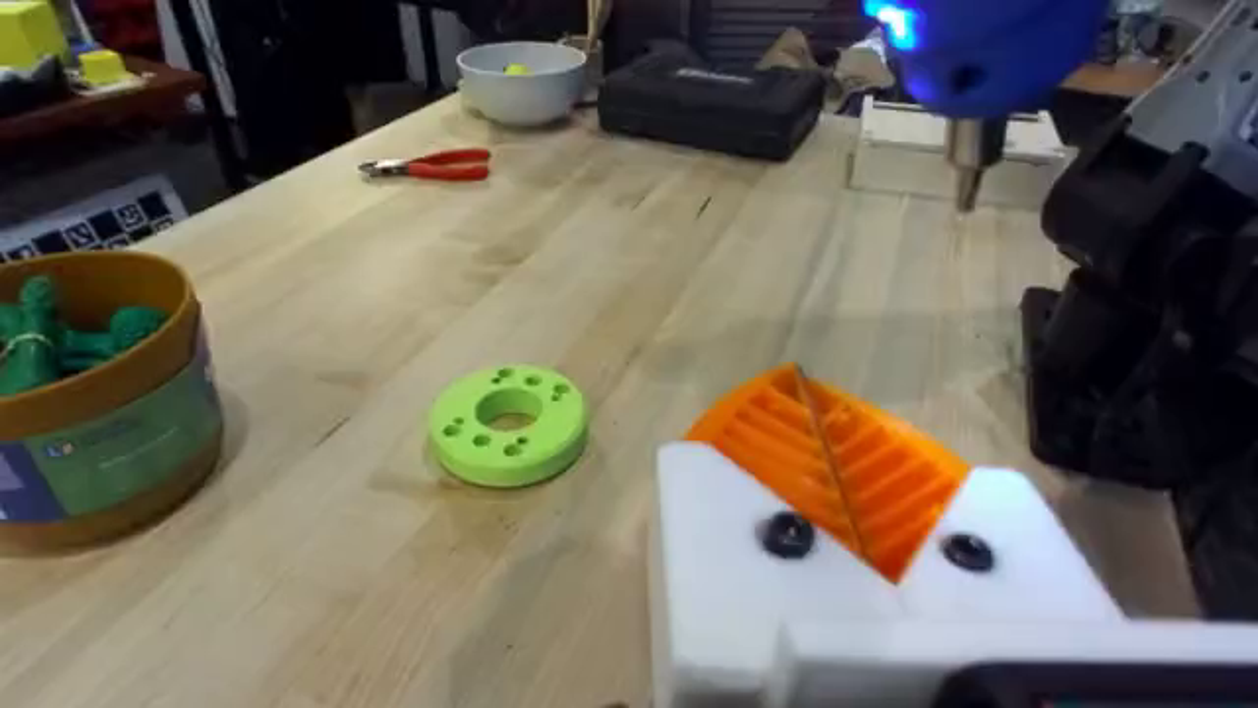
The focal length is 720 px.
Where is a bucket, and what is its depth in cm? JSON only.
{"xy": [95, 425], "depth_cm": 31.4}
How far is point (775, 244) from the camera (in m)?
0.62
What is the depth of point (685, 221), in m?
0.66
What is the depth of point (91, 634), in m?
0.31
